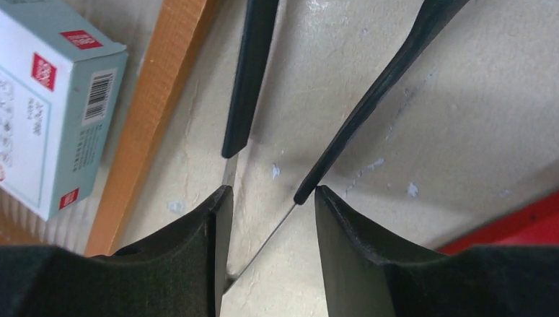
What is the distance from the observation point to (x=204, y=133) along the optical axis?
0.597ft

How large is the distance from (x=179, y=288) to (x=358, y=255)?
0.131 ft

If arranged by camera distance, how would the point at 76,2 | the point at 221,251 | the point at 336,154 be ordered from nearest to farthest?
the point at 221,251 → the point at 336,154 → the point at 76,2

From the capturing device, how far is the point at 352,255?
0.077m

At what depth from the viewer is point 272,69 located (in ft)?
0.500

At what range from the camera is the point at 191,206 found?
0.211m

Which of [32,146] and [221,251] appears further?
[32,146]

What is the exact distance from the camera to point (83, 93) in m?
0.142

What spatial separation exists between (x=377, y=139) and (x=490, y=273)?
12.0 centimetres

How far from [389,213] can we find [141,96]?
140 mm

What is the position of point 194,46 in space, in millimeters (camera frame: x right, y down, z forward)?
(-38, -50, 139)

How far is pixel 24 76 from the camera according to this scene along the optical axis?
136 millimetres

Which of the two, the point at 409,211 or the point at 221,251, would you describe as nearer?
the point at 221,251

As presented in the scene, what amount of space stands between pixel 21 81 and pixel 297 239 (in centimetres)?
16.1

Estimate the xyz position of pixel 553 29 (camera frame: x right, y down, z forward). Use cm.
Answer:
(9.7, -4.6, 11.1)

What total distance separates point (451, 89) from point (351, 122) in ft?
0.140

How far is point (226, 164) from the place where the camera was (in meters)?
0.185

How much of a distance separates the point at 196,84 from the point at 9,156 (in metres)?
0.109

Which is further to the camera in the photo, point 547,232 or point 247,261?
point 247,261

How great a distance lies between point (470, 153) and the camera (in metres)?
0.137

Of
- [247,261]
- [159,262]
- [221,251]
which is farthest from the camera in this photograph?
[247,261]

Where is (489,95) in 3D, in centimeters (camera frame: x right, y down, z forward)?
(8.4, -2.5, 12.6)

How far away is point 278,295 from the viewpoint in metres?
0.216
